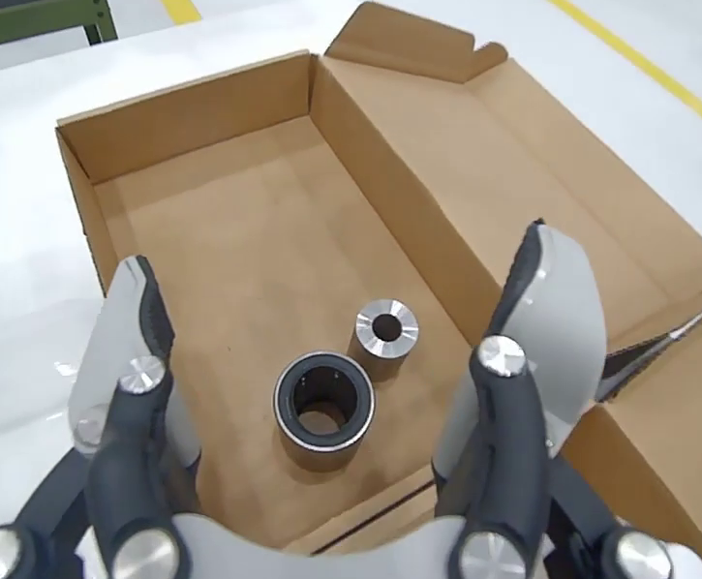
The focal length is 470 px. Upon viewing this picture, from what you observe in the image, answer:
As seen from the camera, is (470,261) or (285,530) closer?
(285,530)

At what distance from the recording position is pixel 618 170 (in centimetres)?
44.1

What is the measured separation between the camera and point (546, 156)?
457mm

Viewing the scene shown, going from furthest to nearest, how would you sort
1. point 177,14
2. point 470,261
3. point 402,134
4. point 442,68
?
point 177,14 → point 442,68 → point 402,134 → point 470,261

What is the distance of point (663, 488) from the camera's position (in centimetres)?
24.1

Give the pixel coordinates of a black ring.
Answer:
(325, 411)

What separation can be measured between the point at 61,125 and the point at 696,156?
1.73m

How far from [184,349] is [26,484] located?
11.8 cm

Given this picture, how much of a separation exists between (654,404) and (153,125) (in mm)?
398

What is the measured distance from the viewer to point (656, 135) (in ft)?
4.72

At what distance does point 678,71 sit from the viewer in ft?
5.45

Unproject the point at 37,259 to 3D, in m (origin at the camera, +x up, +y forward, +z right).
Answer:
(0.022, 0.343, -0.244)

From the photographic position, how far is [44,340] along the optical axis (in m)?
0.23

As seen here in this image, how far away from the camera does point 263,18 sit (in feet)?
1.64

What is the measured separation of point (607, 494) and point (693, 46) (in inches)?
88.56

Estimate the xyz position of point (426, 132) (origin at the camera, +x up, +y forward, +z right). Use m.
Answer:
(0.128, 0.372, 0.058)

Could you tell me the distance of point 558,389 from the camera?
3.62 inches

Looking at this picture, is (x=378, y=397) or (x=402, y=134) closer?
(x=378, y=397)

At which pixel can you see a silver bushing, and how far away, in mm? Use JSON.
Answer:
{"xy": [386, 329], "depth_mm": 293}
